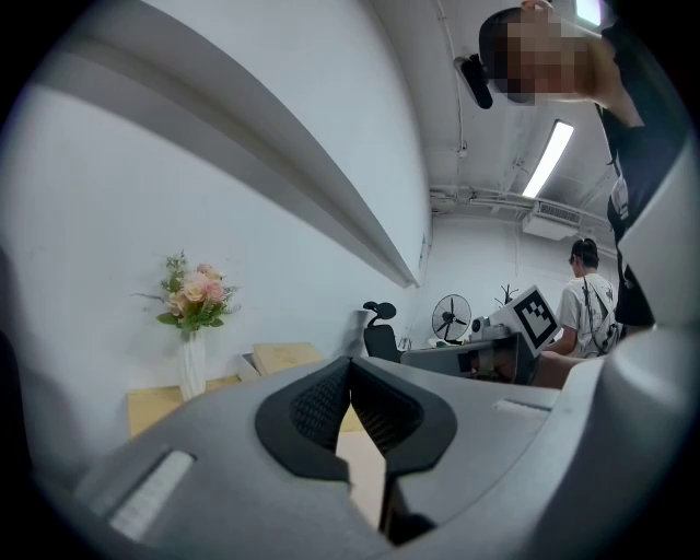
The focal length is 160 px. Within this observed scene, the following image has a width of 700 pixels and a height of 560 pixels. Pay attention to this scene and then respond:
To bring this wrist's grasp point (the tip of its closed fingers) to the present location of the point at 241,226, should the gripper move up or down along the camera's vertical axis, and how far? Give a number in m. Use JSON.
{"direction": "up", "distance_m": 0.197}

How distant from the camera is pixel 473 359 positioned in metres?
0.149

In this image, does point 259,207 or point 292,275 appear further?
point 292,275

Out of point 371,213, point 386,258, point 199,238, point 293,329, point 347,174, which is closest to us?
point 199,238

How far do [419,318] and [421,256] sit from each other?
3.967ft

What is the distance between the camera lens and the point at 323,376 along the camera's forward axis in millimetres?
84

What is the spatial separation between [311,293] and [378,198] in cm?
57.5

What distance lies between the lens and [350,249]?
3.150ft

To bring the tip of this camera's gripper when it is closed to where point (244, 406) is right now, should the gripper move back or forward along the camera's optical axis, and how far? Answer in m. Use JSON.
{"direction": "back", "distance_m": 0.062}

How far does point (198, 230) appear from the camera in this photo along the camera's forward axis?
1.043 feet

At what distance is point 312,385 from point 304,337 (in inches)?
28.86

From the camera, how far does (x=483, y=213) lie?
2.772 metres

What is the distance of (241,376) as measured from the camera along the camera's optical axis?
1.442 feet

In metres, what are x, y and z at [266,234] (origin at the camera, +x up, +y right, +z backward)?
(0.137, -0.271, -0.493)

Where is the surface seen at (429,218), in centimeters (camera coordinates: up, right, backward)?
(111.0, 149.2, -285.8)

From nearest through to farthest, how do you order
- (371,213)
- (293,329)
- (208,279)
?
(208,279), (293,329), (371,213)

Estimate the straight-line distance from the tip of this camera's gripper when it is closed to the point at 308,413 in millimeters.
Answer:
54

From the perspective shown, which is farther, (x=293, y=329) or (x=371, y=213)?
(x=371, y=213)

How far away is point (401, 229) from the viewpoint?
4.083ft

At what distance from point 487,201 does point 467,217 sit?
673 mm

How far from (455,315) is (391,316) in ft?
6.548

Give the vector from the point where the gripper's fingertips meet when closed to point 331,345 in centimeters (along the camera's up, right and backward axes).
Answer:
(-36.5, -12.0, -85.4)

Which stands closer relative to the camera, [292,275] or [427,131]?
[292,275]

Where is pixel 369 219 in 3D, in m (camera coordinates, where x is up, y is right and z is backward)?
(0.299, 0.098, -0.829)

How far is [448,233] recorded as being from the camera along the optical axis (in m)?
3.098

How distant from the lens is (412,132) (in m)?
1.264

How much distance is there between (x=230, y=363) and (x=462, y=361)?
620 mm
